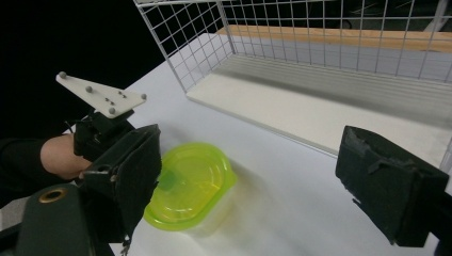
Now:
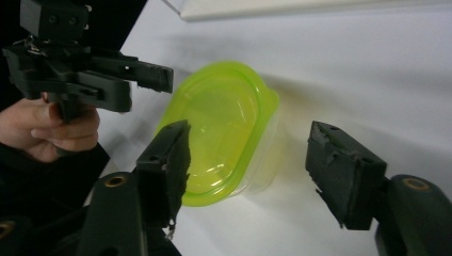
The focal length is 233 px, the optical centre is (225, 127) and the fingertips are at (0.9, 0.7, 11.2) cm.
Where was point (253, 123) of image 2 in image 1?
[218, 188]
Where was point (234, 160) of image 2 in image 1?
[199, 208]
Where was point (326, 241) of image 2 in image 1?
out of view
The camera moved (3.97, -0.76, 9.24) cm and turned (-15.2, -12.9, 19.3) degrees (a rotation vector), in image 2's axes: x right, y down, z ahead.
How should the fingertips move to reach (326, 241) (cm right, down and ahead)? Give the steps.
Same point in image 1: out of view, so can't triangulate
Depth: about 14.2 cm
Right of the camera = (x - centre x) * depth / focal length = (326 - 225) * 14.2 / 233 = 6.2 cm
Down from the camera = (y - centre y) * depth / focal length = (241 - 127) * 14.2 / 233 = 6.9 cm
Offset = (right, down, depth) - fingertips = (6.2, 6.9, 14.2) - (0.9, 0.7, 11.2) = (5.3, 6.2, 3.0) cm
Between the fingers? no
